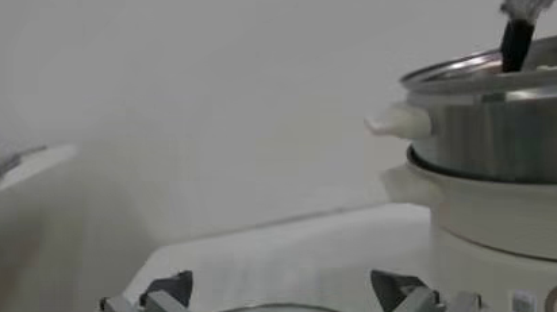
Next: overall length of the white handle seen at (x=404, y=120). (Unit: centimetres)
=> I make the white handle seen at (x=404, y=120) about 5.2 cm.
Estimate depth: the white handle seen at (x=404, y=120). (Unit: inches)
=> 14.2 in, roughly.
